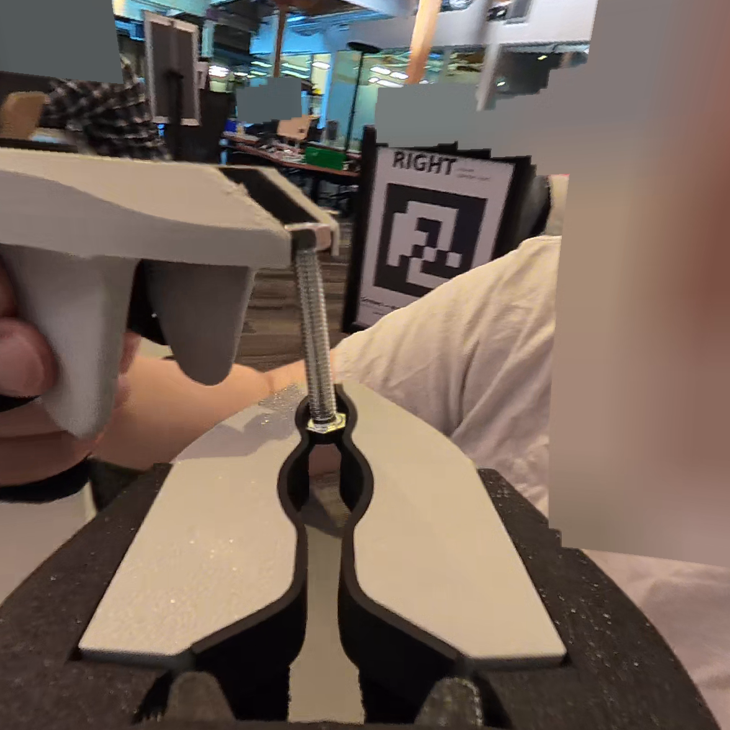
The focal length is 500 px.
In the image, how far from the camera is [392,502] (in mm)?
86

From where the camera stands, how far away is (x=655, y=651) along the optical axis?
0.064 meters

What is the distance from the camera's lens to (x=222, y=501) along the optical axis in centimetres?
8.3

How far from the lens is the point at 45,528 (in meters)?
0.347

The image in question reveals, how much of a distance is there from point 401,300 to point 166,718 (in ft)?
2.521

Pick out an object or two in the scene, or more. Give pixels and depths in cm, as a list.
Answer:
- black-and-white marker board (431, 234): 75.0 cm
- small silver nut (321, 426): 11.1 cm
- long silver bolt (312, 331): 10.2 cm
- white shirt (444, 337): 35.7 cm

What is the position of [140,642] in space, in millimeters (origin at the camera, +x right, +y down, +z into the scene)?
(-29, 36, 58)

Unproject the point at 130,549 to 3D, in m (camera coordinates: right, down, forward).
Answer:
(-0.037, 0.029, 0.072)

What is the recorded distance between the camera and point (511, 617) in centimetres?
6.7

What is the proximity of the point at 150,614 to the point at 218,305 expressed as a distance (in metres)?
0.091

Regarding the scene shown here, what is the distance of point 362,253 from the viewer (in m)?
0.811

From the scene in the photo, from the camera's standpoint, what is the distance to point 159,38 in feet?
5.643

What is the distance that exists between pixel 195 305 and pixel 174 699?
0.108 metres

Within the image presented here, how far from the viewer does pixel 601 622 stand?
2.65 inches
